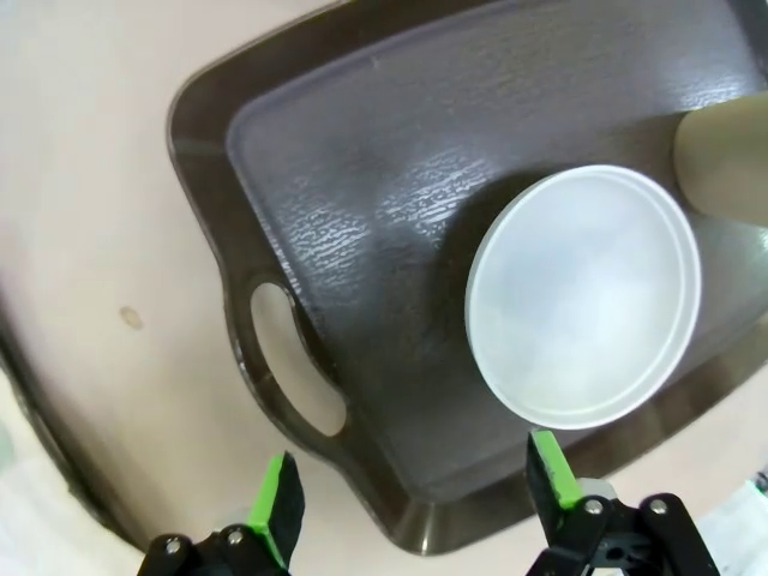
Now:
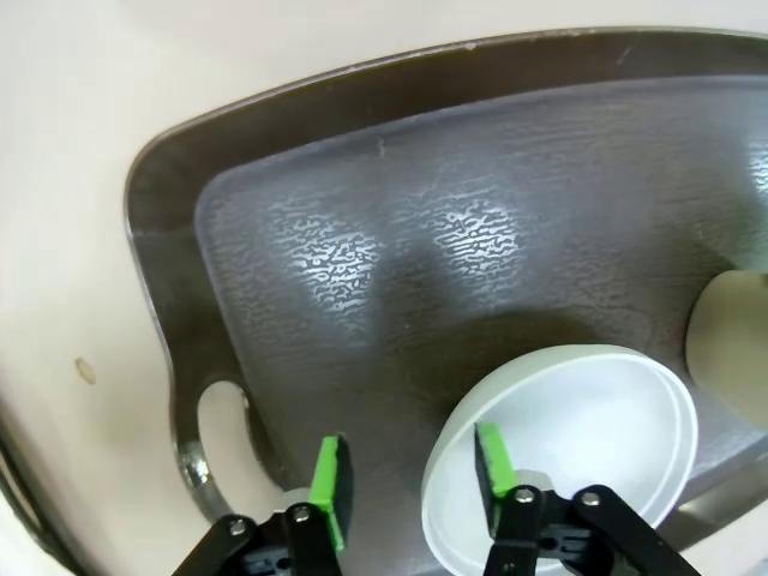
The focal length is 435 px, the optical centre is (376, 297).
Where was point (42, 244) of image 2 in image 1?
[90, 192]
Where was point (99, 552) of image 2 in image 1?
[163, 502]
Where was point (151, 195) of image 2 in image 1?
[190, 126]
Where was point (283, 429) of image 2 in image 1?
[330, 316]
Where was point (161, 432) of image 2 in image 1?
[217, 344]
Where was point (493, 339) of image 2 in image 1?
[496, 204]
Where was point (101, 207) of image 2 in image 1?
[144, 147]
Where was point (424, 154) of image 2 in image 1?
[408, 62]
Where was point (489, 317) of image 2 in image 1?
[488, 186]
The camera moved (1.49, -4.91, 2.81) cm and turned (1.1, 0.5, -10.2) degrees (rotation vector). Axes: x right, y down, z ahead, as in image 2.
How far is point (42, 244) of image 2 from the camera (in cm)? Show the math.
Match in image 1: (90, 192)
Lens distortion: too large to triangulate
Depth ≈ 15.0 cm
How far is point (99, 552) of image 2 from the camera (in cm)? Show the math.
Match in image 1: (163, 502)
Lens distortion: too large to triangulate
Depth ≈ 19.0 cm
